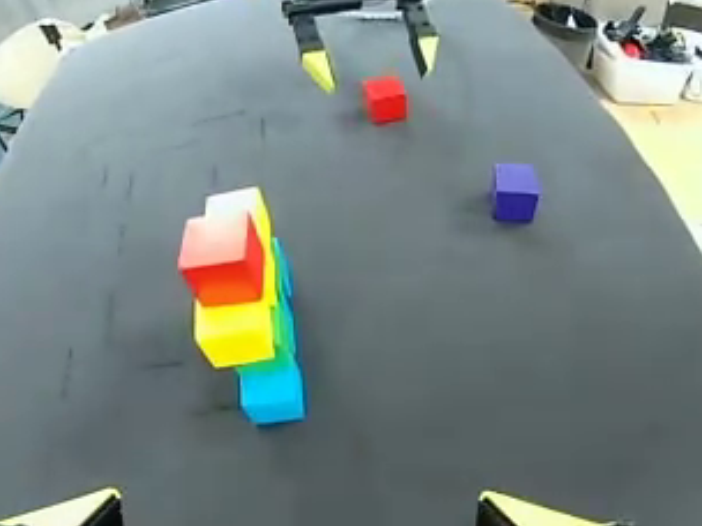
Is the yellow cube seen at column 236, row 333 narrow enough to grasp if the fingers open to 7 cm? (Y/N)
Y
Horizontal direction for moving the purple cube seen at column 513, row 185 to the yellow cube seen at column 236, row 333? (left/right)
Left
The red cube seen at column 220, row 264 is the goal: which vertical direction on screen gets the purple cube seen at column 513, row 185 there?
Down
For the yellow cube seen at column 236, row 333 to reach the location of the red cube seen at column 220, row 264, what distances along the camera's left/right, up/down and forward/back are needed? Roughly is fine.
0 cm to the left, then 3 cm up, then 2 cm back
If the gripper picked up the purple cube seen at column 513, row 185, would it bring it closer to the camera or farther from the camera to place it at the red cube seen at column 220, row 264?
Closer
